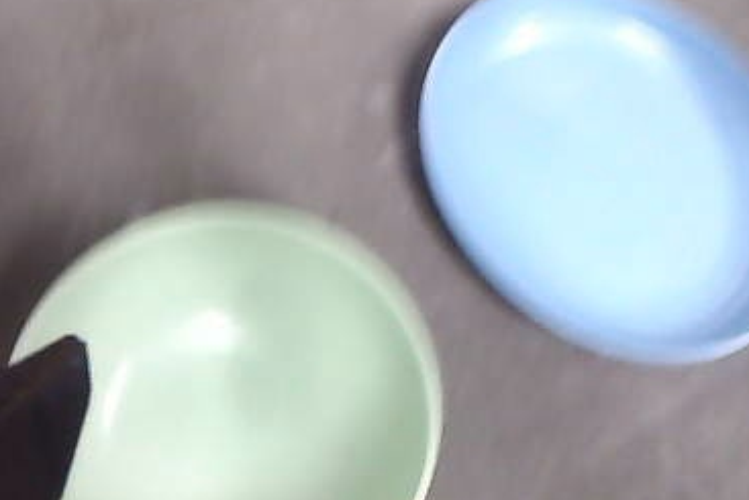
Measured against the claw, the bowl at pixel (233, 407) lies left.
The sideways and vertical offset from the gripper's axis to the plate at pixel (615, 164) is 9 cm right and 10 cm down.
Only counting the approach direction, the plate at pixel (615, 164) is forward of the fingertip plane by 31 cm.
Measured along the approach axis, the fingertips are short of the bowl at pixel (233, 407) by 18 cm.
